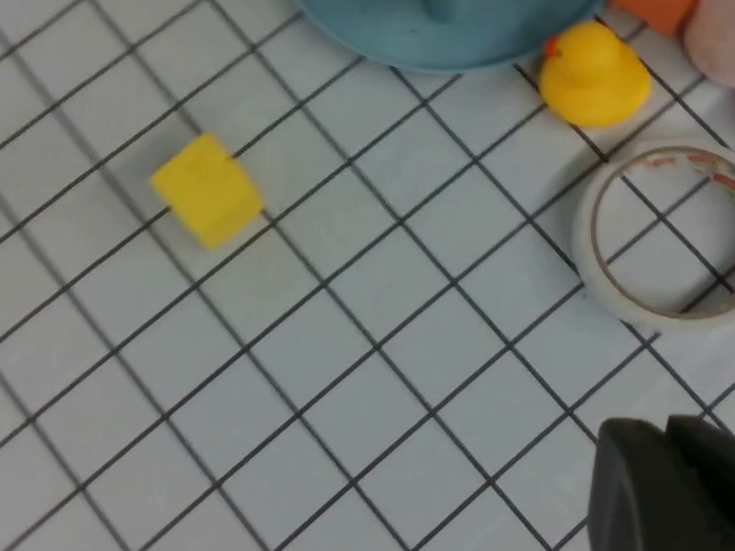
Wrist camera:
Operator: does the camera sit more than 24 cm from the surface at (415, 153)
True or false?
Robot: true
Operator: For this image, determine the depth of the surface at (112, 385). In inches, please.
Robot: 15.0 in
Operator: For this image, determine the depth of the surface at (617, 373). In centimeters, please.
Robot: 37.8 cm
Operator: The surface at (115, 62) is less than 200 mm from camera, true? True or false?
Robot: false
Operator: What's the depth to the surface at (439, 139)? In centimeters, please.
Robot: 41.0 cm
